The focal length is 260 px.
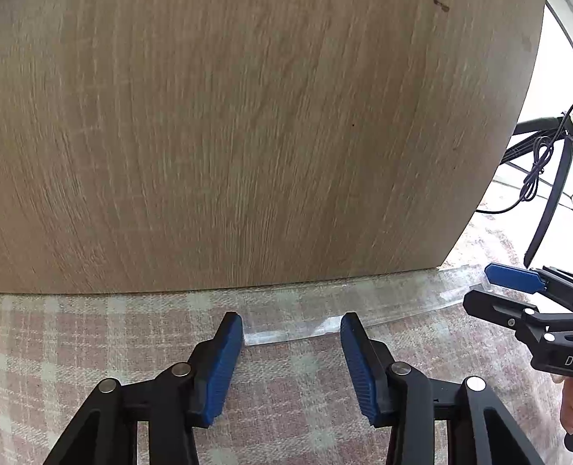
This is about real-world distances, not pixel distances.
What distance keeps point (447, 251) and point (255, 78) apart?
0.16 meters

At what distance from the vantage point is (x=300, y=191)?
10.4cm

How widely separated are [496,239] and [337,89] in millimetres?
246

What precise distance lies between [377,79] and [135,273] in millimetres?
130

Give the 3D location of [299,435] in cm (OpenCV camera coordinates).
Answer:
(0.5, 8.9, 8.9)

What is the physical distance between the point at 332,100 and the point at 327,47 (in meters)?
0.02

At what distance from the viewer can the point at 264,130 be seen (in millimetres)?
84

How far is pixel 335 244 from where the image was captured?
127 millimetres

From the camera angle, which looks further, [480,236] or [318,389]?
[480,236]

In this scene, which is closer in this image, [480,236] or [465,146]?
[465,146]

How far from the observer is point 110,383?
60 millimetres

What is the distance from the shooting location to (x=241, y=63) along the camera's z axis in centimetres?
6.7

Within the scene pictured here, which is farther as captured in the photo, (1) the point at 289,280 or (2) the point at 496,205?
(2) the point at 496,205

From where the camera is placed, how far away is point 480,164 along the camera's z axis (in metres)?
0.11

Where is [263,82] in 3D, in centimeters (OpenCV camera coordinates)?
(-0.8, -4.8, 7.3)

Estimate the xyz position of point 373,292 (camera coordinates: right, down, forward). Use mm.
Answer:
(51, 35, 143)

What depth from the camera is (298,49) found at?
0.220 ft

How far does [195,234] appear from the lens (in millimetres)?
105

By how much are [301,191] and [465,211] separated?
112 millimetres

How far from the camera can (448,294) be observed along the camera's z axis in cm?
15.3

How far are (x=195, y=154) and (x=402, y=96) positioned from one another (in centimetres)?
7.9

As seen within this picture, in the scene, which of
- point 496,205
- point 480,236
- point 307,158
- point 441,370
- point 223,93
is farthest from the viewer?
point 496,205

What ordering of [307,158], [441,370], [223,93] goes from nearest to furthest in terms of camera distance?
[223,93], [307,158], [441,370]
